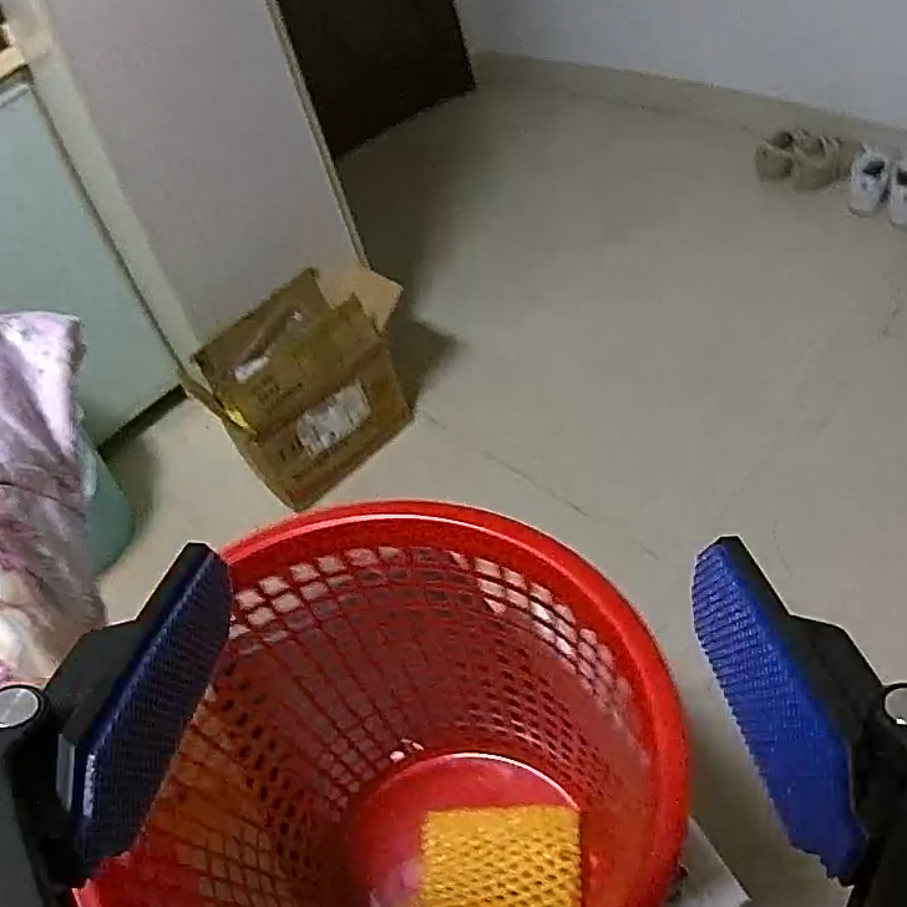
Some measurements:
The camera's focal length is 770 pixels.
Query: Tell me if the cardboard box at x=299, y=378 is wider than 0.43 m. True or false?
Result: False.
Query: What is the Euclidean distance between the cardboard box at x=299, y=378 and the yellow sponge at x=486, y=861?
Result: About 0.864 m.
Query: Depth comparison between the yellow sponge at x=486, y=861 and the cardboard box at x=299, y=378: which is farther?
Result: The cardboard box.
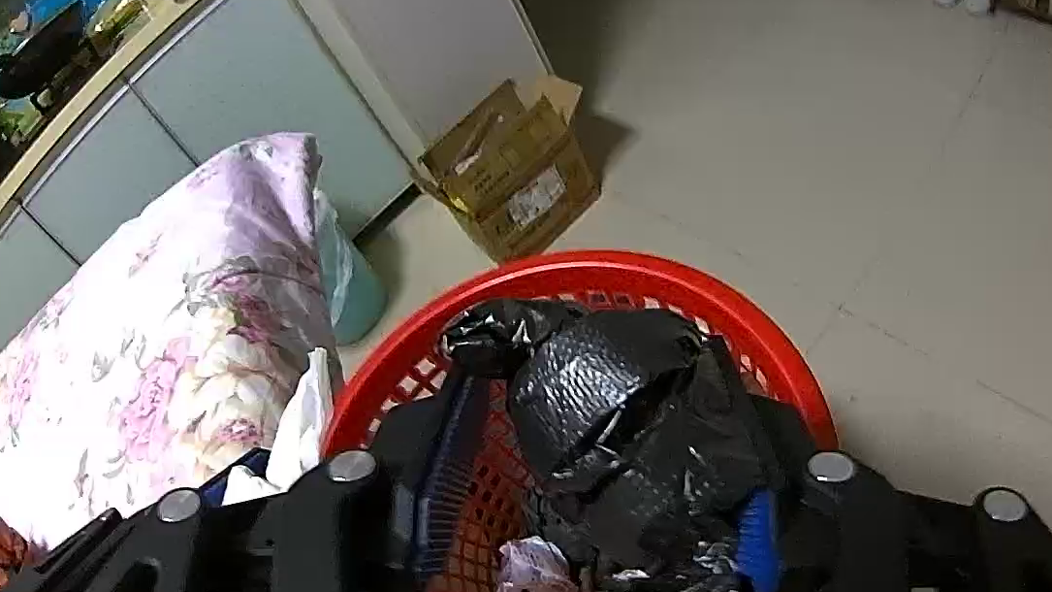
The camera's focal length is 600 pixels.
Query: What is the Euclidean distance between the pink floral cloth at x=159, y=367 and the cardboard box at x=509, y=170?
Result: About 0.834 m.
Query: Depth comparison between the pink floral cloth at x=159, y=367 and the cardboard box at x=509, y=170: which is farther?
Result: The cardboard box.
